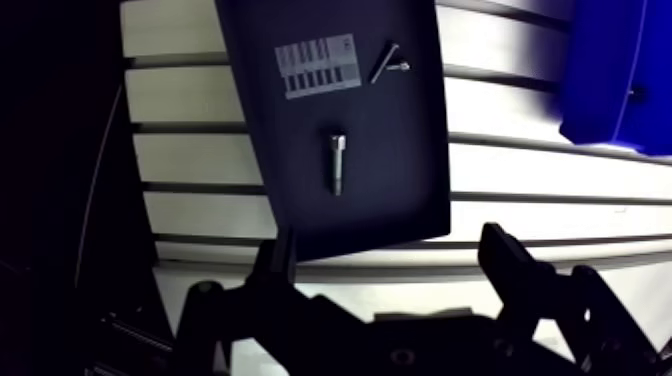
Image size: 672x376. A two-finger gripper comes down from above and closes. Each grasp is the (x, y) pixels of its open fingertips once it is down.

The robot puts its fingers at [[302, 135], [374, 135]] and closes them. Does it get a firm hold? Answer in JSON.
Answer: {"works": true}

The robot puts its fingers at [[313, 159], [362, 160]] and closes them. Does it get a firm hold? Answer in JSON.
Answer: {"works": true}

